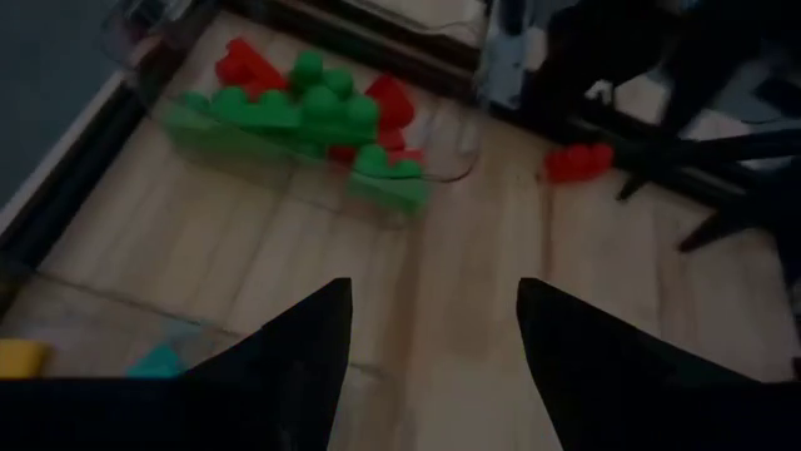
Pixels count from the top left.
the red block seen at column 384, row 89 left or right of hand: left
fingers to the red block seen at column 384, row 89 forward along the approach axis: 0.283 m
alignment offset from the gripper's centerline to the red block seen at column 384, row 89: 0.028 m to the left, then 0.049 m up
